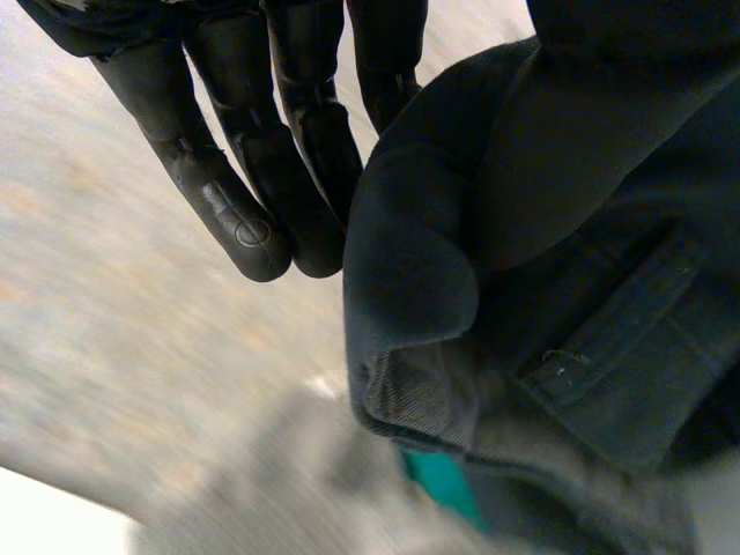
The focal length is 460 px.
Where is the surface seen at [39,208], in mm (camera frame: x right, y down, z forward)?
(-372, -82, 506)

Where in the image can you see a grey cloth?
[313, 491]

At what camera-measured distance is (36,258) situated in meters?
0.512

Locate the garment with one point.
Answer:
(555, 290)

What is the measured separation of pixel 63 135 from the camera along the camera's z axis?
50.0 cm

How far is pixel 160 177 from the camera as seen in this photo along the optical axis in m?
0.536

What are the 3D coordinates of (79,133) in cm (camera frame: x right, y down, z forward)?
(-32.7, -16.6, 50.3)

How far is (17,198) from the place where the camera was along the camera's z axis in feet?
1.635

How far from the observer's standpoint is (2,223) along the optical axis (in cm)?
49.8

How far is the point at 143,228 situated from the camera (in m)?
0.539

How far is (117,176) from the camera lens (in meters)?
0.522

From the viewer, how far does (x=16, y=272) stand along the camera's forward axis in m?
0.508
